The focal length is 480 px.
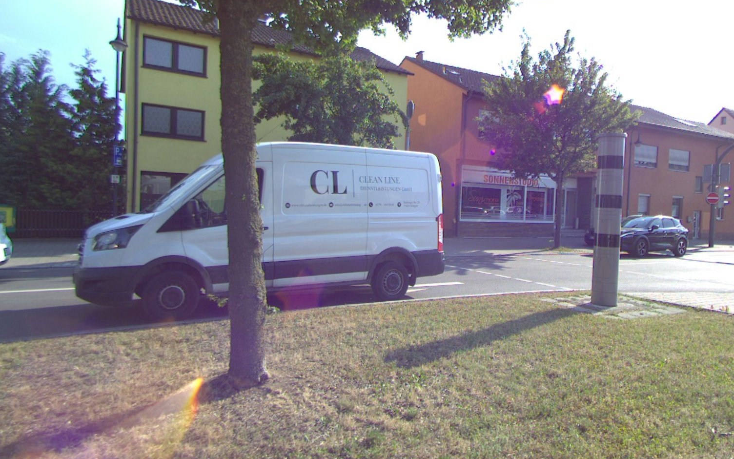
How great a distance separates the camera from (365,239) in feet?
24.9

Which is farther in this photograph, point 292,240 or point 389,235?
point 389,235

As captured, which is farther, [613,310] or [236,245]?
[613,310]

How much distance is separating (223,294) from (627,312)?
5.71m

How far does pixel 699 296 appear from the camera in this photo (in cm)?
855

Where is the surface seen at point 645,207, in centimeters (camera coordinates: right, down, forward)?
(1796, -136, 2953)

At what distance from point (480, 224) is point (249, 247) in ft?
70.5

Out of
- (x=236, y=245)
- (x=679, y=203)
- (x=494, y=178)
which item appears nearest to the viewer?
(x=236, y=245)

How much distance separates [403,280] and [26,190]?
13703 mm

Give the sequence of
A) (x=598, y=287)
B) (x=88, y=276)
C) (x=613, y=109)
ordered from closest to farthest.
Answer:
(x=598, y=287)
(x=88, y=276)
(x=613, y=109)

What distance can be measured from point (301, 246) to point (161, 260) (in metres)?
1.82

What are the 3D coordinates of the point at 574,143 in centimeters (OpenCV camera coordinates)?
(930, -369, 2069)

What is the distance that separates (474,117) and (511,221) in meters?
5.68

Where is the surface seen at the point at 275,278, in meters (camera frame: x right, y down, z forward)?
(-1.28, 0.66, 6.94)

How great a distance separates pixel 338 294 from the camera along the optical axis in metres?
8.15

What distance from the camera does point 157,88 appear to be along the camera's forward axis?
17.0 metres

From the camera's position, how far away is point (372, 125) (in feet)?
51.4

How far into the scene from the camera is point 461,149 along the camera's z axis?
2263cm

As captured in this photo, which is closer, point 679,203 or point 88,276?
point 88,276

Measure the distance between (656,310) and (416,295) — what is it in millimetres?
3644

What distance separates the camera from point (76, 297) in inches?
298

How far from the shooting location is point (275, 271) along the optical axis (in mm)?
6905

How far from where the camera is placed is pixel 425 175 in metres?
8.13
